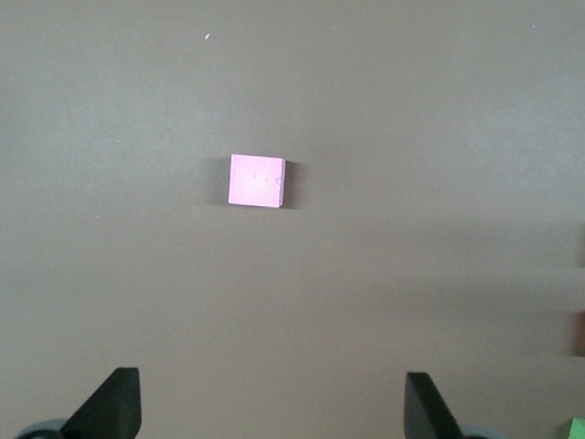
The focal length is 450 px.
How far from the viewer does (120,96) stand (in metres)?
0.602

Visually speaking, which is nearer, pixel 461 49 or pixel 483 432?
pixel 461 49

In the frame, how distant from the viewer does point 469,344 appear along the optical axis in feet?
2.039

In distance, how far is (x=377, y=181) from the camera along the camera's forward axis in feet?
1.982

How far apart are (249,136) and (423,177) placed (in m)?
0.240

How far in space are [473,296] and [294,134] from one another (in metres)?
0.331

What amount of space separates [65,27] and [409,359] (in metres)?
0.644

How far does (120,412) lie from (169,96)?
0.527m

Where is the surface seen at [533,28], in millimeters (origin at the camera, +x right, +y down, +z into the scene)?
(314, -249, 580)

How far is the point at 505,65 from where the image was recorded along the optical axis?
585 millimetres

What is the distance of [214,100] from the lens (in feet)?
1.968

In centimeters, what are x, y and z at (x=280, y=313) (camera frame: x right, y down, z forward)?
(-1.6, 13.1, 62.5)

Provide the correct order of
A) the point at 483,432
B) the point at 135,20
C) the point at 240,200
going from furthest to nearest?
1. the point at 483,432
2. the point at 135,20
3. the point at 240,200

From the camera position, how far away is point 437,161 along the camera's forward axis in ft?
1.966

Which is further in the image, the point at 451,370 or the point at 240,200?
the point at 451,370

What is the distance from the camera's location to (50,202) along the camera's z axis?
0.618m

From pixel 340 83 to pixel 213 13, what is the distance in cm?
18.8

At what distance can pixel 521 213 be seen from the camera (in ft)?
1.978

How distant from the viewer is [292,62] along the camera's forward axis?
592 millimetres

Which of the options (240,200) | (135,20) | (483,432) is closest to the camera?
(240,200)

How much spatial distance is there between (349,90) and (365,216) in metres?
0.168

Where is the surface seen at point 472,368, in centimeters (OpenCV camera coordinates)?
(25.4, 21.0, 62.5)

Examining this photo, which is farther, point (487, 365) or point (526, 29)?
point (487, 365)
